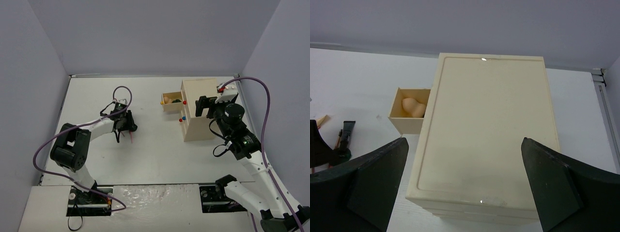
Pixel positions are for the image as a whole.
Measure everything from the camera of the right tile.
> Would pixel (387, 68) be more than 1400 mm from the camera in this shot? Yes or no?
No
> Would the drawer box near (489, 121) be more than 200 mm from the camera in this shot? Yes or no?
Yes
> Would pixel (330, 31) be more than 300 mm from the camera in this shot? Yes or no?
Yes
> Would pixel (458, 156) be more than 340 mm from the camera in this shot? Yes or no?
No
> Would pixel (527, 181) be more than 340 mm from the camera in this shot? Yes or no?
No
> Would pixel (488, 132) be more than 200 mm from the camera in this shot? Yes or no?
Yes
